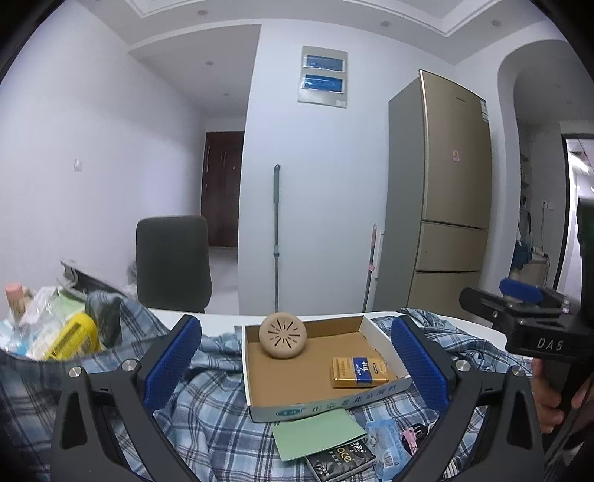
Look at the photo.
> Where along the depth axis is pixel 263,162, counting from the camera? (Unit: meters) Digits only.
1.336
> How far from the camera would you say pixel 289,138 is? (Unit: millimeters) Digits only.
1310
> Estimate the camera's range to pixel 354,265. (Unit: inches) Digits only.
59.4
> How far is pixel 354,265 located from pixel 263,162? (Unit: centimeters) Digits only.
89.9
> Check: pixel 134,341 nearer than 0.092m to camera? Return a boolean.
False
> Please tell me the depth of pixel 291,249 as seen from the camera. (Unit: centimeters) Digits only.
146.3
